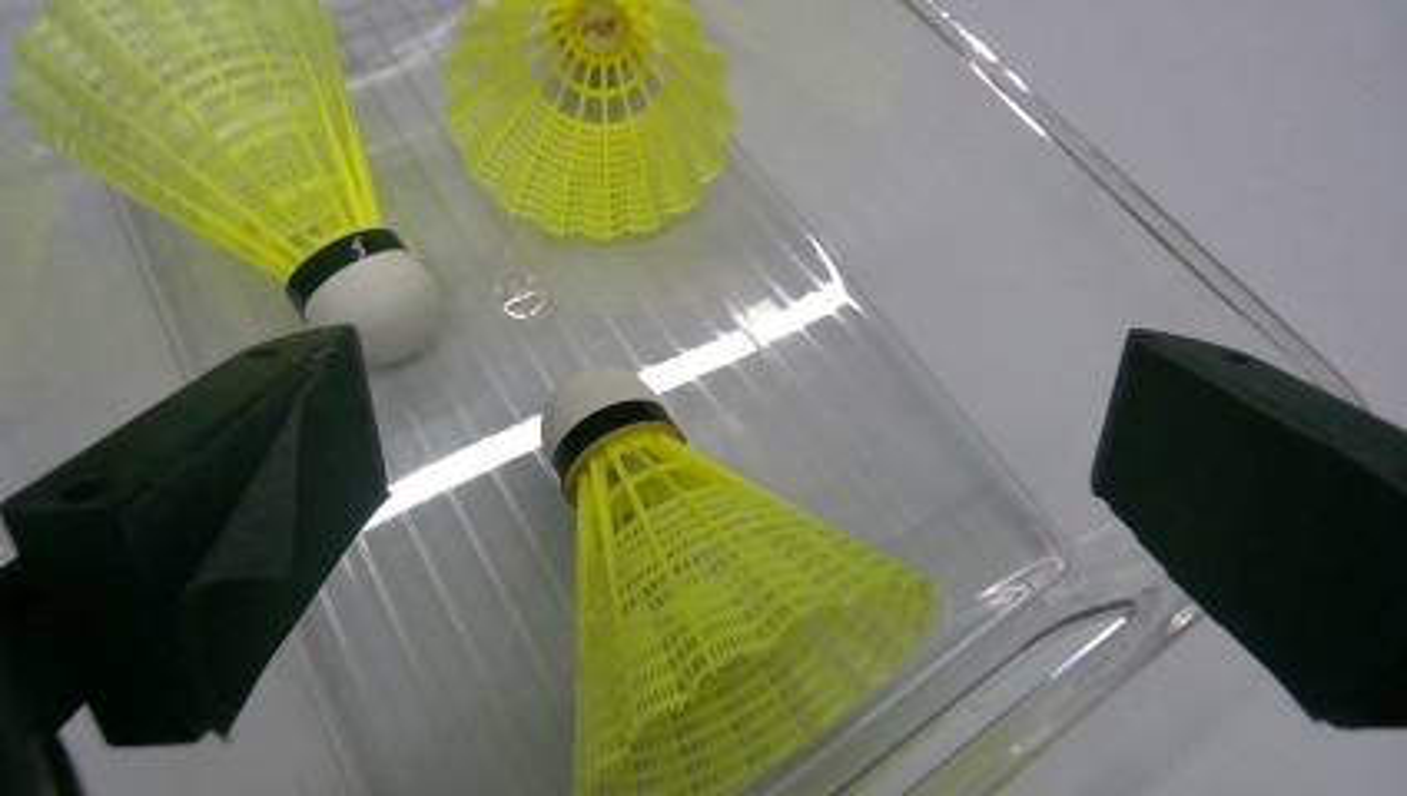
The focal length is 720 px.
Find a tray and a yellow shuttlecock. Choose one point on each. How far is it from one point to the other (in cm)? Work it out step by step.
Tray: pixel (871, 320), depth ≈ 18.9 cm
Yellow shuttlecock: pixel (589, 117), depth ≈ 18.8 cm
Gap in the image plane ≈ 9.1 cm
Depth gap = 18.9 − 18.8 = 0.1 cm
Distance = √(gap in the image plane² + depth gap²) = √(9.1² + 0.1²) = 9.1 cm
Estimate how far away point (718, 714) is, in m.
0.141
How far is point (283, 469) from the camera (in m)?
0.070
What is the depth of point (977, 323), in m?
0.191
